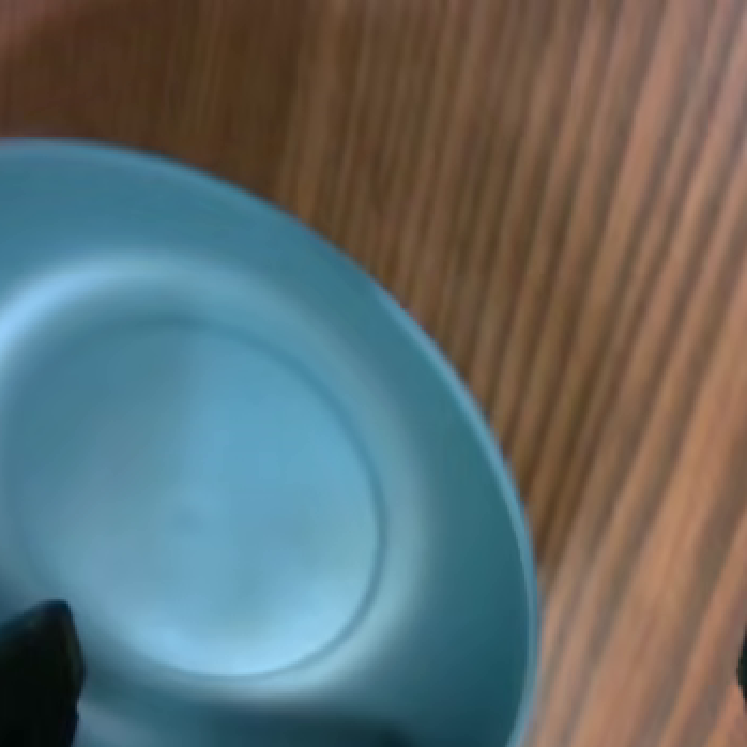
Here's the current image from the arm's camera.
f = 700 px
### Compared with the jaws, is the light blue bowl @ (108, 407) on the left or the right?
left

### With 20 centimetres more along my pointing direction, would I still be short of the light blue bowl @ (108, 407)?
nope

